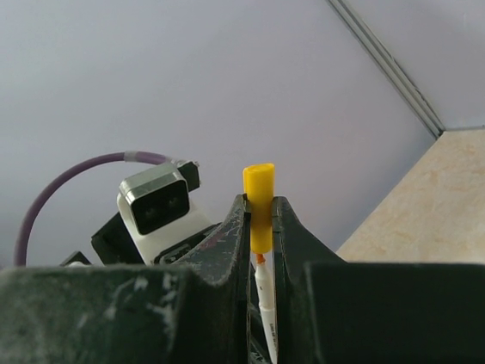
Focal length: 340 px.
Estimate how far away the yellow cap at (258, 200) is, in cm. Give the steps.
Physical size ≈ 3.8 cm
Endpoints: (258, 164), (258, 253)
Apparent size = 253 − 164 = 89 px
Distance from the camera = focal length × physical size / apparent size = 340 × 3.8 / 89 = 14.5 cm
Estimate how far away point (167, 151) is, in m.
0.780
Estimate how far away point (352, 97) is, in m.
0.897
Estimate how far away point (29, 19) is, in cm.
70.4
